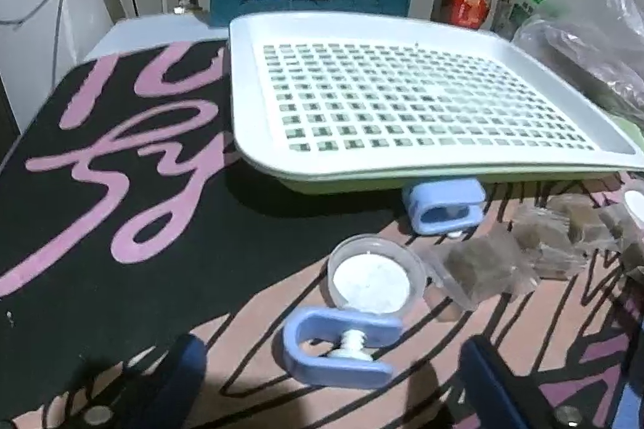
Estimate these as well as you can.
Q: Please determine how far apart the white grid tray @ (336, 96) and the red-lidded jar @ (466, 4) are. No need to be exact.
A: 0.39 meters
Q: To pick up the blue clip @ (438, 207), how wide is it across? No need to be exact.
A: 0.03 meters
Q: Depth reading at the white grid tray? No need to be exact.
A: 0.26 meters
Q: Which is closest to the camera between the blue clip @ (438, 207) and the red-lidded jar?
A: The blue clip
